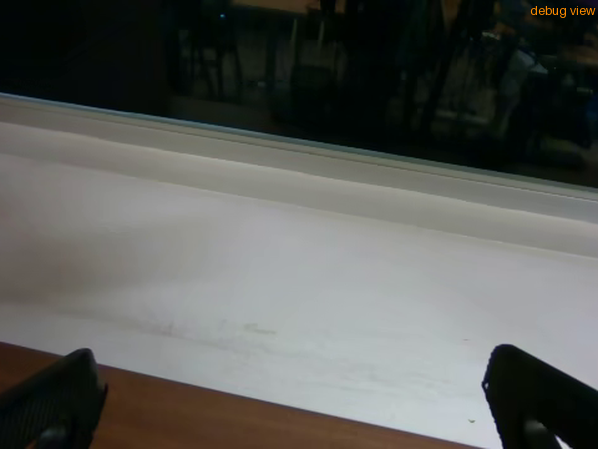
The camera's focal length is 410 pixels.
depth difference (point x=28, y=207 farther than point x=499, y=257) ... 7.2 centimeters
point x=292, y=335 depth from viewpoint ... 45.8 centimeters
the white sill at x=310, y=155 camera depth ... 33.6 centimeters
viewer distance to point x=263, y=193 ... 33.7 centimeters
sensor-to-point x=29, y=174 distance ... 37.6 centimeters
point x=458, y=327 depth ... 39.8 centimeters
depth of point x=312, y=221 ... 34.4 centimeters
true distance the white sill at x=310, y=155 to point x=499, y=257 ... 17.7 centimeters
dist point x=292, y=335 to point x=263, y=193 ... 19.4 centimeters
